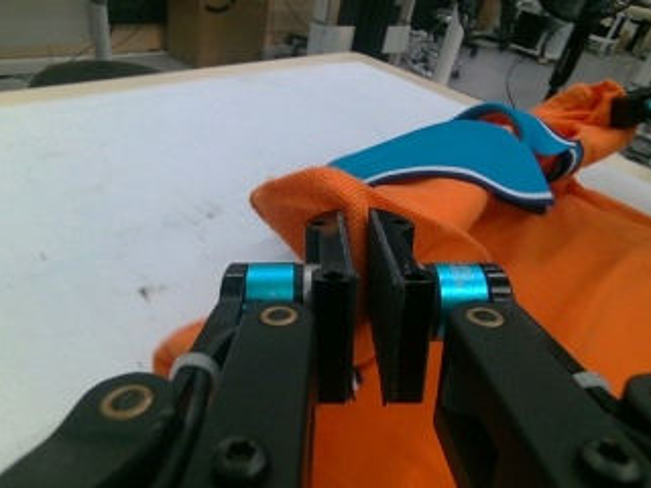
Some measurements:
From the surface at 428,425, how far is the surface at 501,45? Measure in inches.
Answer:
Estimated: 167.0 inches.
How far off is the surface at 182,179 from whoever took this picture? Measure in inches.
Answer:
Approximately 12.1 inches.
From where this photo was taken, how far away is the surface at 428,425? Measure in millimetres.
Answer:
188 millimetres.
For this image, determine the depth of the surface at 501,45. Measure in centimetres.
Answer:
Estimated at 376.4 centimetres.
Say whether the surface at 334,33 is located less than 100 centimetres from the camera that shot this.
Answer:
No.
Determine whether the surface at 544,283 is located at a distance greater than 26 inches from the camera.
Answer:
No.
